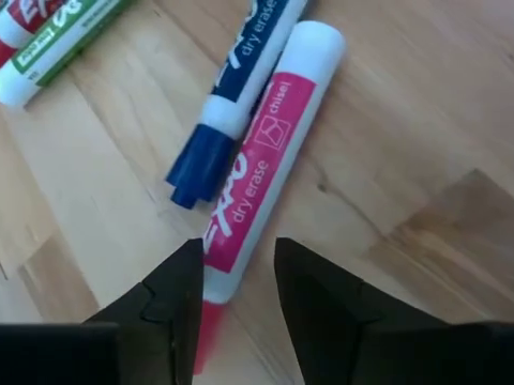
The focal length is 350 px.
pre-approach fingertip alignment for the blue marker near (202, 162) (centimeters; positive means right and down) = [-1.3, -2.7]
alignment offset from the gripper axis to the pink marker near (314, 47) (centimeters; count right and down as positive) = [2.1, -6.2]
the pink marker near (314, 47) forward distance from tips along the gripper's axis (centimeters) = 1.8
